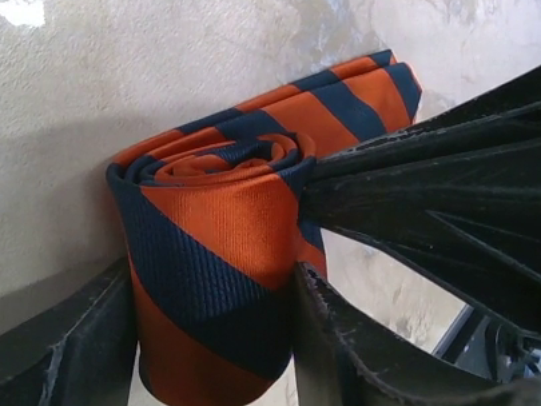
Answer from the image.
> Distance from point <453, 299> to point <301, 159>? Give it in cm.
approx. 29.5 centimetres
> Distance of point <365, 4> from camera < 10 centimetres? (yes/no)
no
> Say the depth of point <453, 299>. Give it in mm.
approx. 393 millimetres
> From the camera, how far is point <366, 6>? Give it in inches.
approx. 10.2 inches
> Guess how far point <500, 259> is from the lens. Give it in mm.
approx. 142 millimetres
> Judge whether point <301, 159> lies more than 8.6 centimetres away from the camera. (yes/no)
yes
